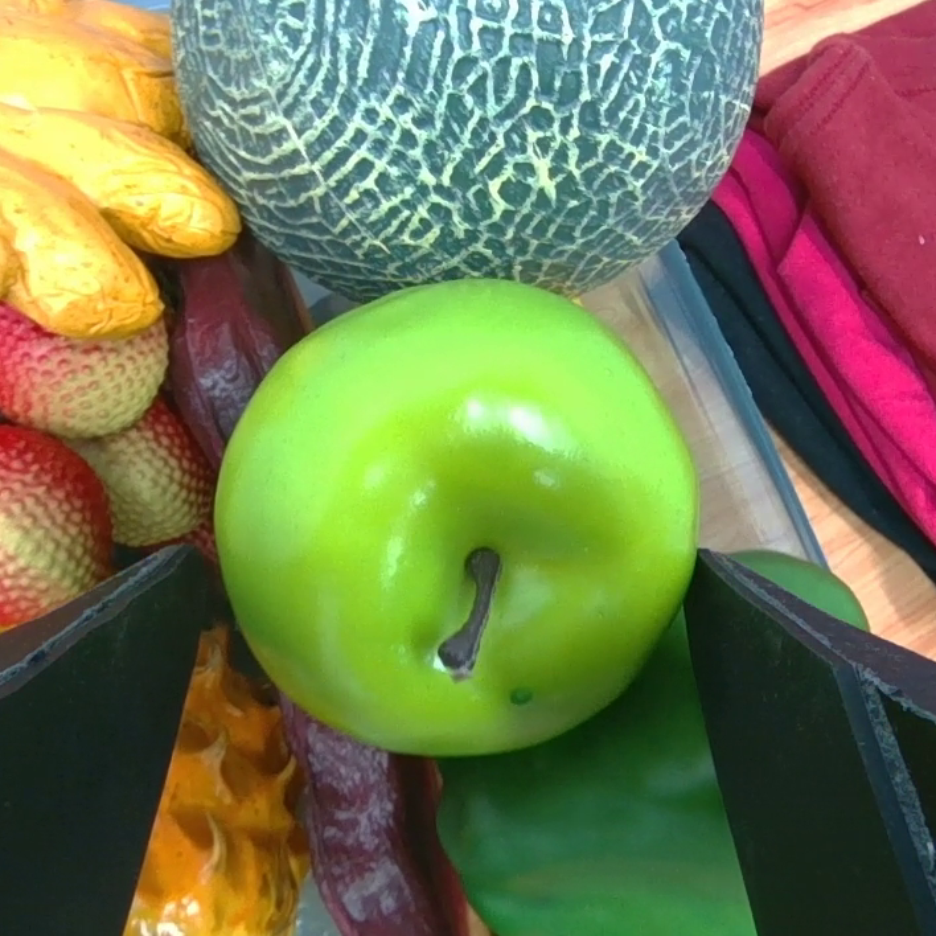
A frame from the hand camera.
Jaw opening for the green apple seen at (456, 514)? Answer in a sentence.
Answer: From the image, the width of the green apple seen at (456, 514) is estimated at 7.3 cm.
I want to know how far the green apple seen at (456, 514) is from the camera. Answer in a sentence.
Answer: From the viewpoint of this photo, the green apple seen at (456, 514) is 12.1 cm away.
